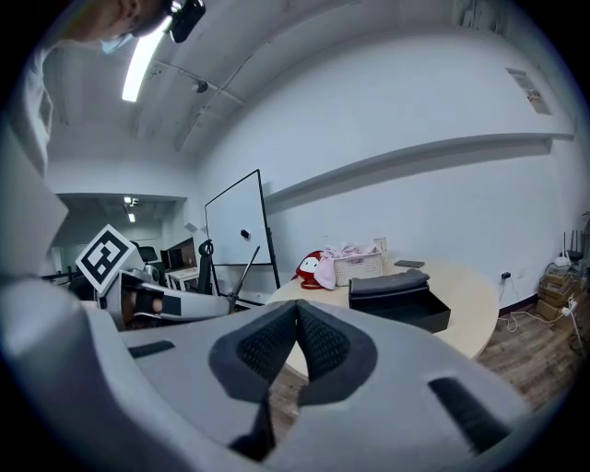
Please report the distance between the lens and the spot at pixel (198,225). Tell me briefly.
Maybe 2274 mm.
Let me know the depth of the spot at pixel (406,282). Tell me briefly.
The camera is 334 mm from the spot at pixel (406,282).
Checking: how far is the spot at pixel (350,201) from my camera right now? Tell me briefly.
Maybe 1055 mm.
